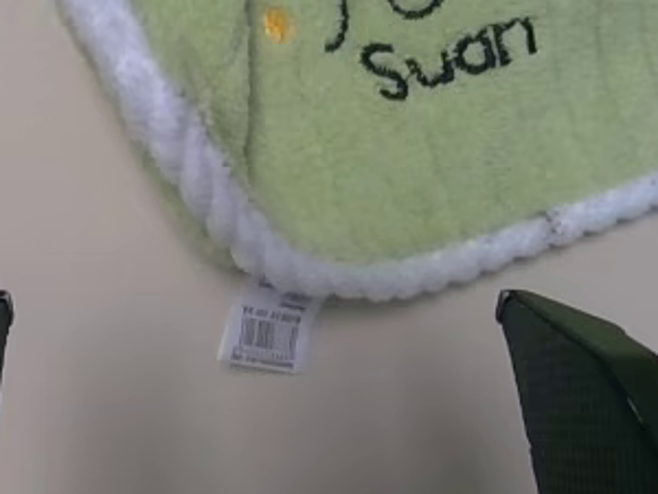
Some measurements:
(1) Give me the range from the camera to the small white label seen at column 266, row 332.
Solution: That's 20.5 cm.
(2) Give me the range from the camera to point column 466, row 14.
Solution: That's 21.3 cm.
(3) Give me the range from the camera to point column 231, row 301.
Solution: That's 20.4 cm.
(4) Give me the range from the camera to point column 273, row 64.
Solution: That's 20.1 cm.
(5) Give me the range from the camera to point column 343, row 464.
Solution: That's 21.2 cm.
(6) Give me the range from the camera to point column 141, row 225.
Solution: That's 20.1 cm.
